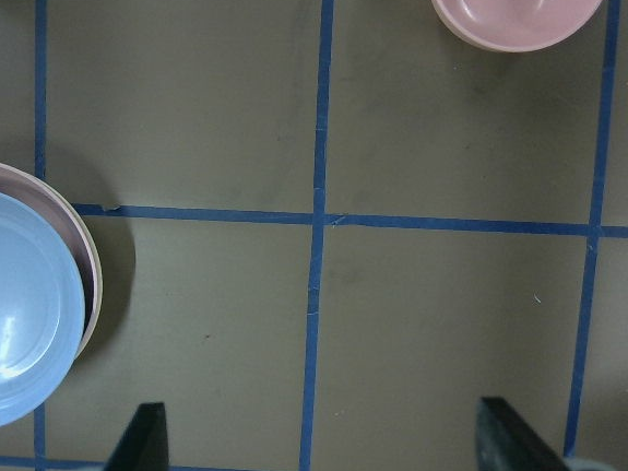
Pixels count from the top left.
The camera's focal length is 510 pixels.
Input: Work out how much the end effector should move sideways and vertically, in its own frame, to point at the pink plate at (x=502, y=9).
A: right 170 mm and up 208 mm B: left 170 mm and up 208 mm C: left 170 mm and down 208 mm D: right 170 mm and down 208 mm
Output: A
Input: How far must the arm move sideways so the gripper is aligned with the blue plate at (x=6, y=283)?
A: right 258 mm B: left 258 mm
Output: B
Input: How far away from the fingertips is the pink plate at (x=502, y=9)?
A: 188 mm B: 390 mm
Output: B
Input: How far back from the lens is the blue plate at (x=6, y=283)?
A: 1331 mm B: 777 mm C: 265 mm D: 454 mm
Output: D
